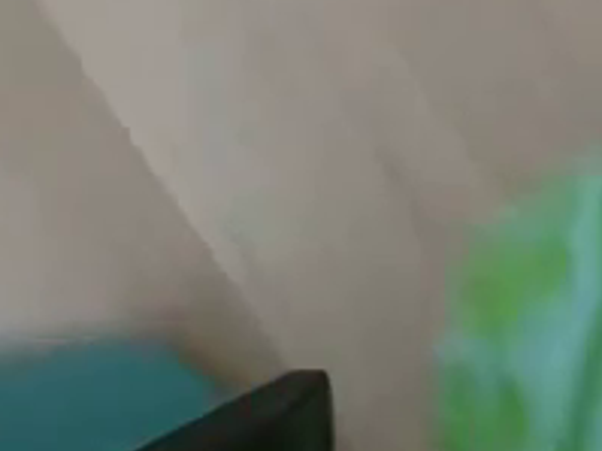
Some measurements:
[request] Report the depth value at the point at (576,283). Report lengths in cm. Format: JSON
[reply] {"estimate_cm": 9.5}
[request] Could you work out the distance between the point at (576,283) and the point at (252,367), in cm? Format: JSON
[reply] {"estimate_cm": 8.4}
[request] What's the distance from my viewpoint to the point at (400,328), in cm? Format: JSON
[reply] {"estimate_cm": 15.2}
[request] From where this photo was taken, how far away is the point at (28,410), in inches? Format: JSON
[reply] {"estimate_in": 5.5}
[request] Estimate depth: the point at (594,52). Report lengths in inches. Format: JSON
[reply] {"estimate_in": 5.0}
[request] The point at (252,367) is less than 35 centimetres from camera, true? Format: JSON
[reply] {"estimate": true}
